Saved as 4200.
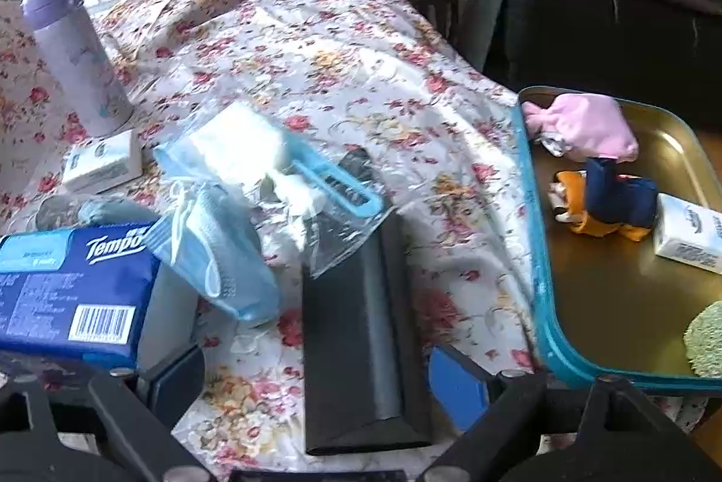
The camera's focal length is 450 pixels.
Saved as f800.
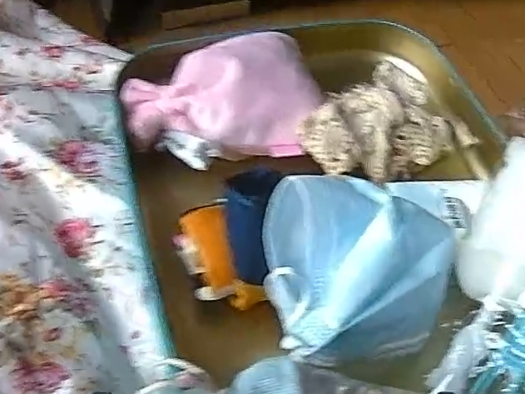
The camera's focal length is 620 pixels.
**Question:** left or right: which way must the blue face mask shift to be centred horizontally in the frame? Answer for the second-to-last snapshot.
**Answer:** right

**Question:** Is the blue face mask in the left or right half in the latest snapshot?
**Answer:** right

